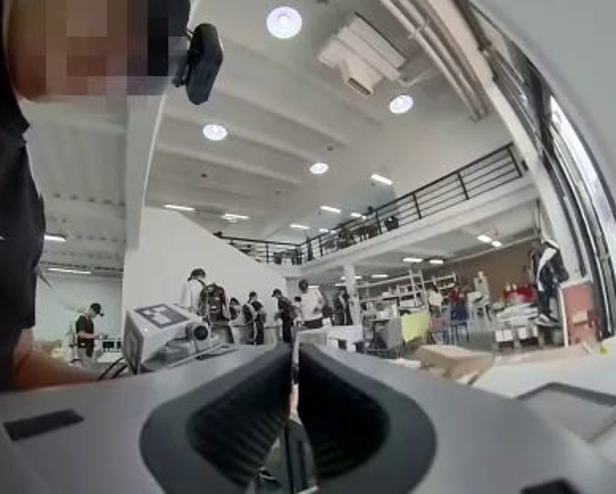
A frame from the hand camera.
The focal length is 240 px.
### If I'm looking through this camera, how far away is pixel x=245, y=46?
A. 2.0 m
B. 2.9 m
B. 2.9 m

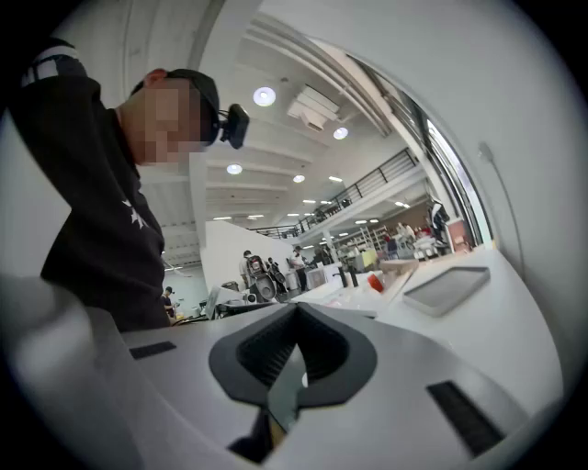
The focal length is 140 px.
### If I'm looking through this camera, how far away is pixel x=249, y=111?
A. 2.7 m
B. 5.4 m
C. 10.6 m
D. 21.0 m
A. 2.7 m

